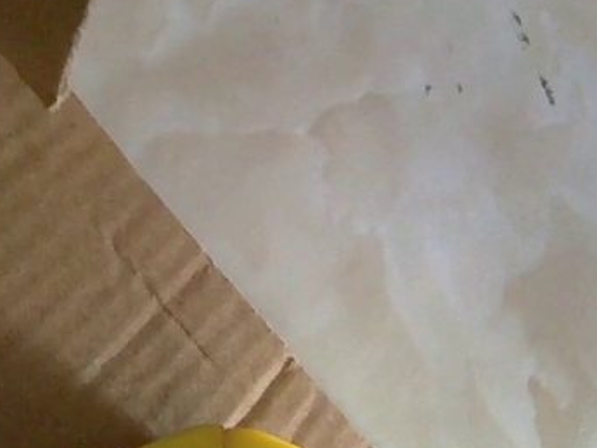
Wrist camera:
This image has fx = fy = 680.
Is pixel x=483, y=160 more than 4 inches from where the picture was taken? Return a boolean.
true
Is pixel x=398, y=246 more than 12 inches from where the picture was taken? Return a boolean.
false
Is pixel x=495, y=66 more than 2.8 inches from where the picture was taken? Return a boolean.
true
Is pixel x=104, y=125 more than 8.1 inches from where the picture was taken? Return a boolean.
false
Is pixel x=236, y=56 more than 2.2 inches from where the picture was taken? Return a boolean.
true
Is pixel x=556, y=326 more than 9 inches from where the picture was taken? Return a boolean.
false
